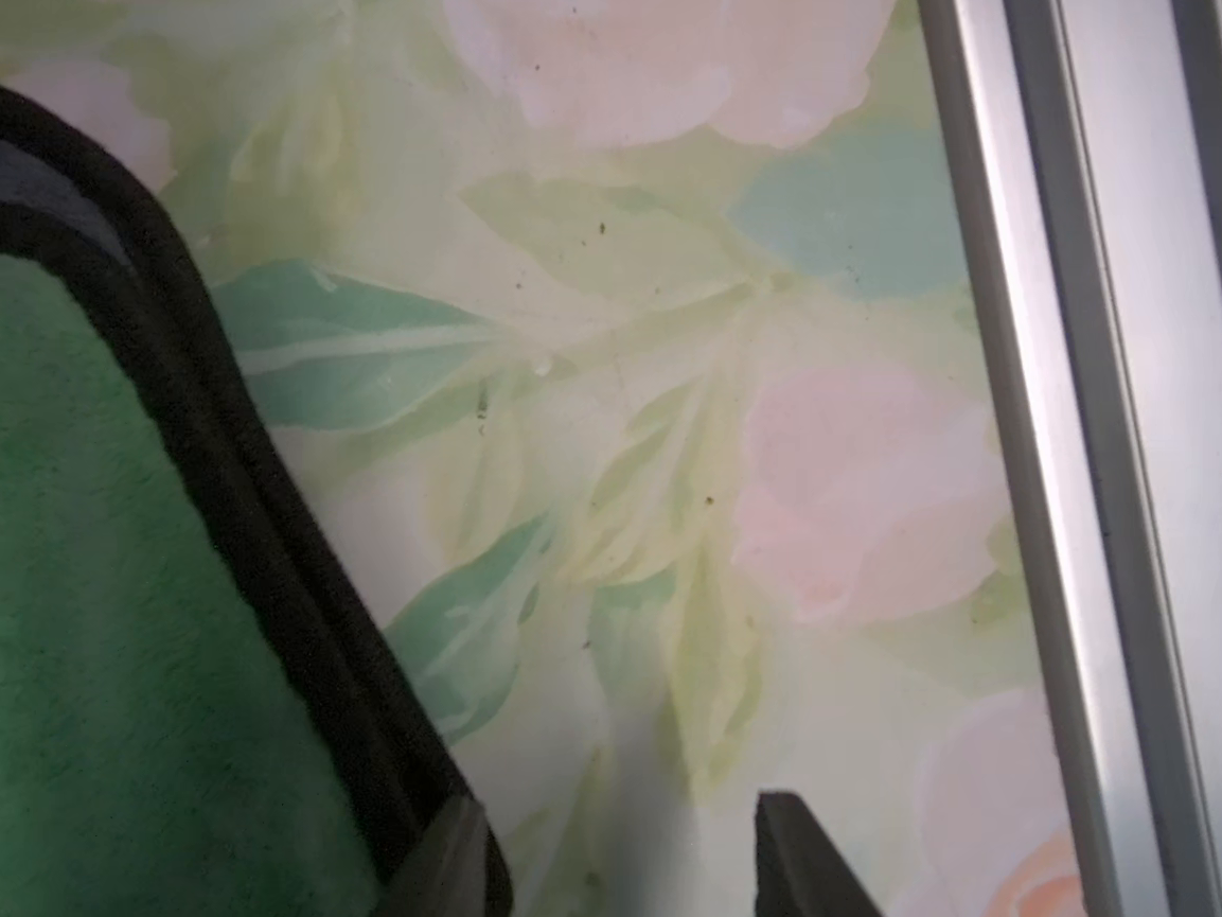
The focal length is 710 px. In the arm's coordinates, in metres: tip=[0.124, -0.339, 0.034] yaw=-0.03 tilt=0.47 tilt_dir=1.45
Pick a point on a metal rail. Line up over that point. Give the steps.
Metal rail: at (1166, 274)
Spot straight below the gripper: (621, 706)
Error right in the picture ≈ 0.097 m
Error up in the picture ≈ 0.068 m
Picture right, in the arm's axes = (cos(yaw), sin(yaw)) = (cos(-0.03), sin(-0.03)) = (1.000, -0.030)
Picture up, in the arm's axes = (-sin(yaw), cos(yaw)) = (0.030, 1.000)
Move = error right * picture right + error up * picture up = 0.097 * (1.000, -0.030) + 0.068 * (0.030, 1.000) = (0.099, 0.065) m
New position = tip + move = (0.124, -0.339) + (0.099, 0.065) = (0.223, -0.274) m
Distance to move = sqrt(0.099^2 + 0.065^2) = 0.118 m
Lined up before moving (within 0.02 m)? 0.118 >= 0.02, so no
